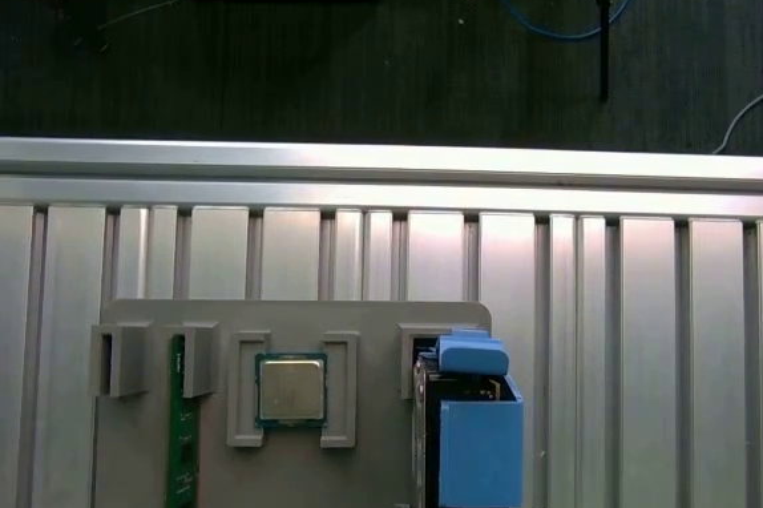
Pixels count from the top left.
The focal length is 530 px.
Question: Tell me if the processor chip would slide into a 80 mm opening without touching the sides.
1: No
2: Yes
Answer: 2

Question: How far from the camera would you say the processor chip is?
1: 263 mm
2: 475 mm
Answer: 1

